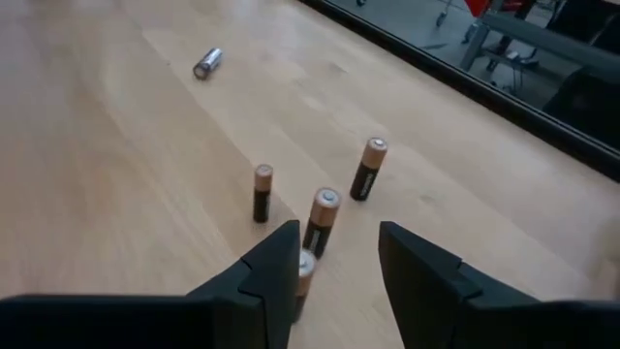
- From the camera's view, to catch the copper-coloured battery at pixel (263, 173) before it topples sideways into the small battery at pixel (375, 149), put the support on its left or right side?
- Right.
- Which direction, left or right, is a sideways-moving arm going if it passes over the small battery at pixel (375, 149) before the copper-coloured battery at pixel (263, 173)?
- Left.
